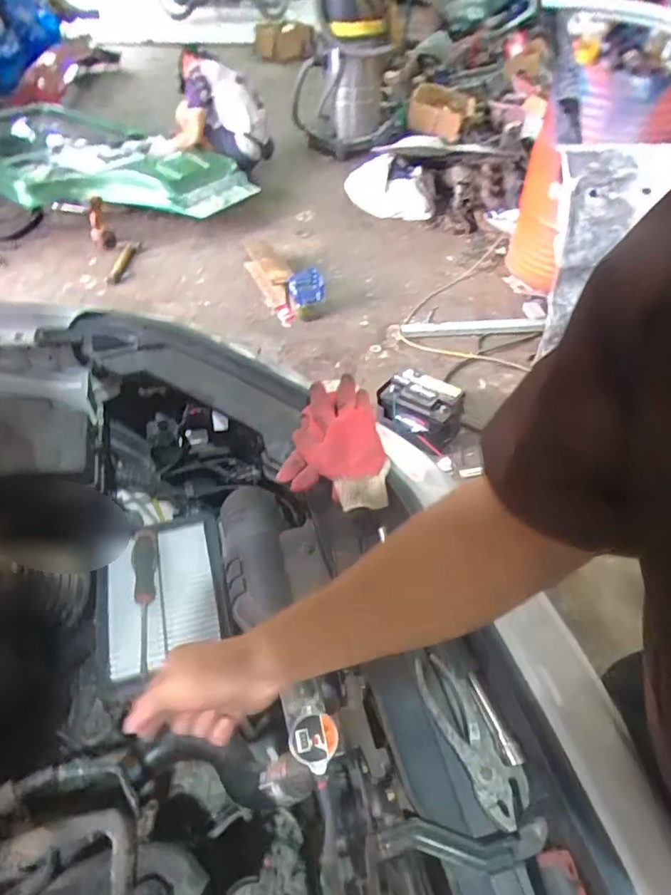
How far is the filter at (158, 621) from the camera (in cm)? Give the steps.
Edges: (208, 515), (119, 698)
True size: about 27.8 cm
Size in the image = sqrt((208 - 119)^2 + (698 - 515)^2) = 203 px
Focal length: about 540 px
Depth = focal length * true size / size in the image = 540 * 27.8 / 203 = 74.0 cm
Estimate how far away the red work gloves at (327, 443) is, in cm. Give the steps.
Edges: (346, 374), (346, 512)
True size: about 17.9 cm
Size in the image = 512 - 374 = 138 px
Depth = focal length * true size / size in the image = 540 * 17.9 / 138 = 70.0 cm
